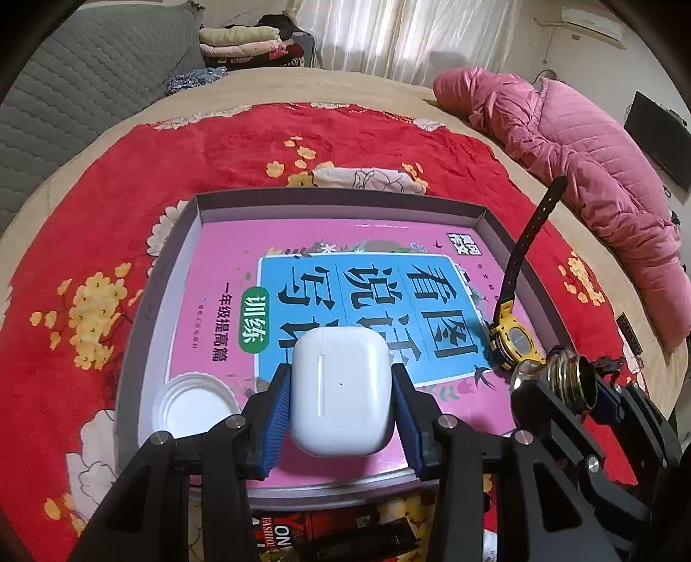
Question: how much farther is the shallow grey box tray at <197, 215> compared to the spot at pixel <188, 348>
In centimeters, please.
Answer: 5.8 centimeters

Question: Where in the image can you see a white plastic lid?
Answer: <194, 404>

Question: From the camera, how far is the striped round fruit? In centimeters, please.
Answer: I can't see the striped round fruit here.

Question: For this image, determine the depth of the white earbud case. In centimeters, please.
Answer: 9.9 centimeters

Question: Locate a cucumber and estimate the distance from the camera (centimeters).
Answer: I can't find the cucumber in this picture.

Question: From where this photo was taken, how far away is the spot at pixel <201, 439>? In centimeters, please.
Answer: 7.0 centimeters

